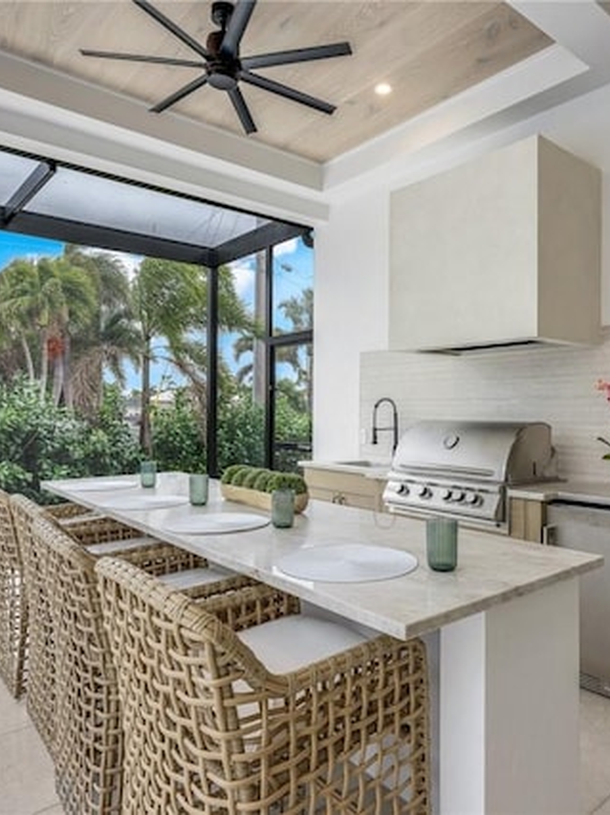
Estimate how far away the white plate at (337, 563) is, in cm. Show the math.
Endpoints: (274, 564), (418, 564)
Actual size: about 34.5 cm
Size in the image = 418 - 274 = 144 px
Focal length: about 610 px
Depth = focal length * actual size / size in the image = 610 * 34.5 / 144 = 146.1 cm
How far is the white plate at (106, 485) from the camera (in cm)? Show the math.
Endpoints: (67, 485), (138, 483)
Actual size: about 32.5 cm
Size in the image = sqrt((138 - 67)^2 + (485 - 483)^2) = 71 px
Depth = focal length * actual size / size in the image = 610 * 32.5 / 71 = 279.2 cm
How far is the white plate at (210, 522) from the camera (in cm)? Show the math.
Endpoints: (163, 527), (269, 519)
Actual size: about 33.3 cm
Size in the image = sqrt((269 - 163)^2 + (527 - 519)^2) = 106 px
Depth = focal length * actual size / size in the image = 610 * 33.3 / 106 = 191.6 cm
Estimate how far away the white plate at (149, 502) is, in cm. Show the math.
Endpoints: (99, 504), (187, 503)
Actual size: about 33.6 cm
Size in the image = sqrt((187 - 99)^2 + (504 - 503)^2) = 88 px
Depth = focal length * actual size / size in the image = 610 * 33.6 / 88 = 232.9 cm
